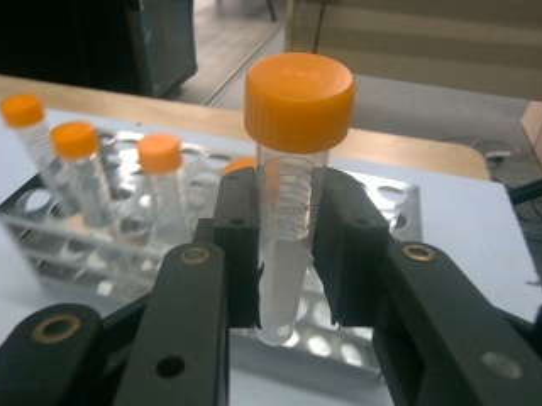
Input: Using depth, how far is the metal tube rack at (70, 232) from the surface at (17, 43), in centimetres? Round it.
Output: 136 cm.
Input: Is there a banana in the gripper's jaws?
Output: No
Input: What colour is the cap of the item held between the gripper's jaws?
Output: Orange
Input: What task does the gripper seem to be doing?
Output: It is handling a capped plastic tube over a rack of similar tubes.
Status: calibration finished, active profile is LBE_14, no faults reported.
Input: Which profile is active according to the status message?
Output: LBE_14
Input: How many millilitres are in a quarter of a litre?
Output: 250 millilitres
